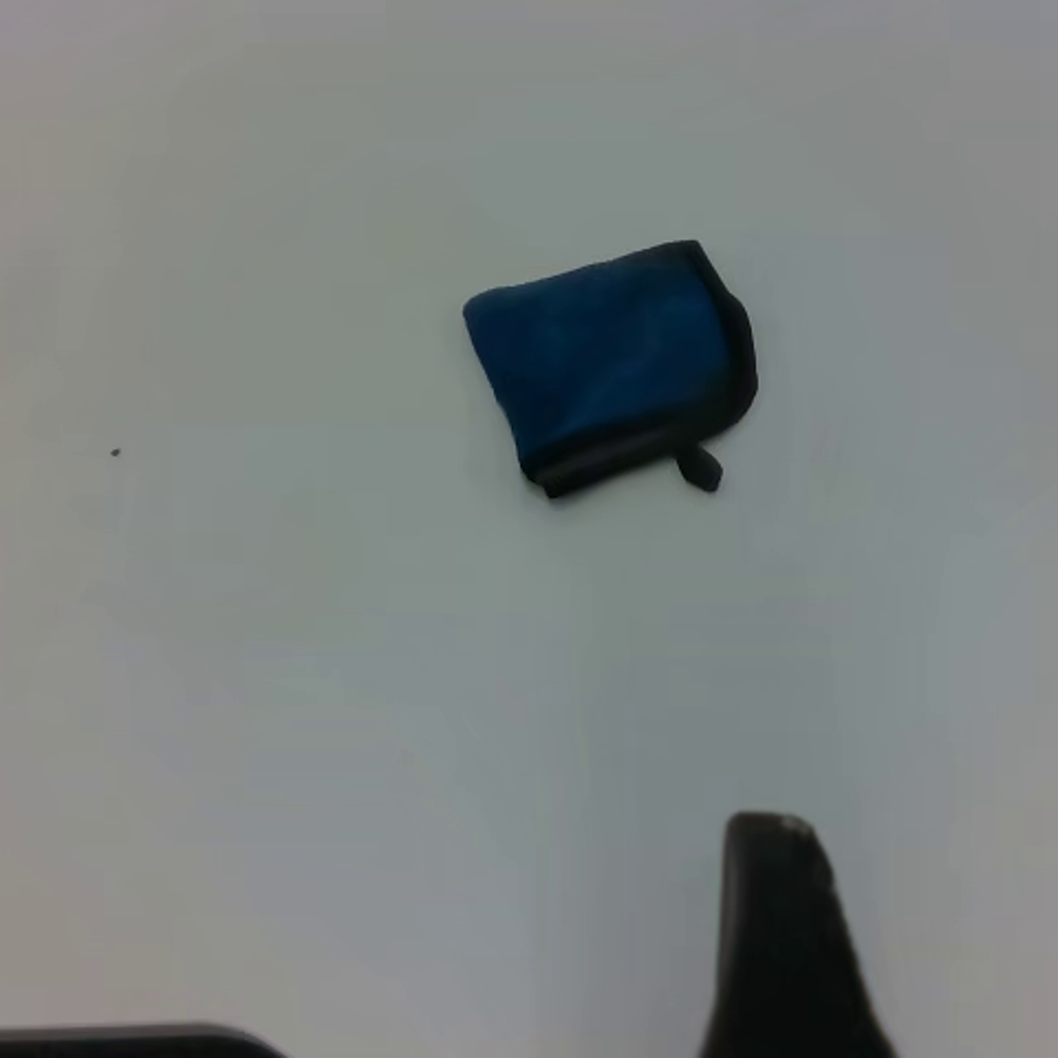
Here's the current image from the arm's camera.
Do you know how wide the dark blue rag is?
0.110 m

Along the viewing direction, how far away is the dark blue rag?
0.572 m

